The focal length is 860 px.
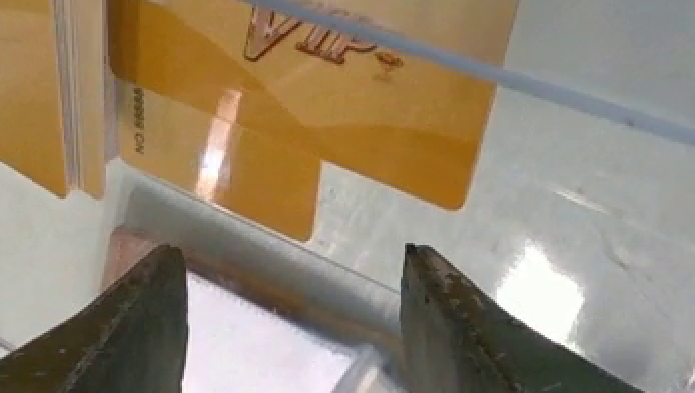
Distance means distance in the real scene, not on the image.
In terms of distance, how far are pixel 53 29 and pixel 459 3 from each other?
0.279 feet

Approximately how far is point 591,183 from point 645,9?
0.141ft

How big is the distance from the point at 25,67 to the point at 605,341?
0.156 m

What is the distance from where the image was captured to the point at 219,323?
24.8cm

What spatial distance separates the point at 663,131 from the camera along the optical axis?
180 millimetres

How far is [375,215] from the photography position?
219 millimetres

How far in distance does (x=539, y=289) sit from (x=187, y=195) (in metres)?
0.093

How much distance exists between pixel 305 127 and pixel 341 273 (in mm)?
70

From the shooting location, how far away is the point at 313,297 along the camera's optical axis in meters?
0.242

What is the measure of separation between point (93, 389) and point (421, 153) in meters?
0.094

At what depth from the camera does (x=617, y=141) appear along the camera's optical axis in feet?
0.623

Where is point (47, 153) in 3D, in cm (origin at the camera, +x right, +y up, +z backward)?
(-7.2, 1.0, -20.1)

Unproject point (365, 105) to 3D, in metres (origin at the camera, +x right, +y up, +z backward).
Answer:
(0.003, 0.017, -0.164)

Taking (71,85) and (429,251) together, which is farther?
(71,85)

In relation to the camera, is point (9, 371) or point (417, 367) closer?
point (9, 371)

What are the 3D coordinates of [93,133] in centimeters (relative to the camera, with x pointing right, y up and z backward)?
(-5.9, 1.5, -19.6)

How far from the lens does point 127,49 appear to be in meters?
0.181

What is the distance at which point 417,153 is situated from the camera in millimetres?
166

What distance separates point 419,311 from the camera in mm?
129

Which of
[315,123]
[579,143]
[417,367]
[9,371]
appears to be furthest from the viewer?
[579,143]

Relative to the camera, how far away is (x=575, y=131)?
0.626ft

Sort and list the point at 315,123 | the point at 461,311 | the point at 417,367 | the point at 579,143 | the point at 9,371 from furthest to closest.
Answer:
the point at 579,143
the point at 315,123
the point at 417,367
the point at 461,311
the point at 9,371

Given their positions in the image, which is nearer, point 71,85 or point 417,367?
point 417,367
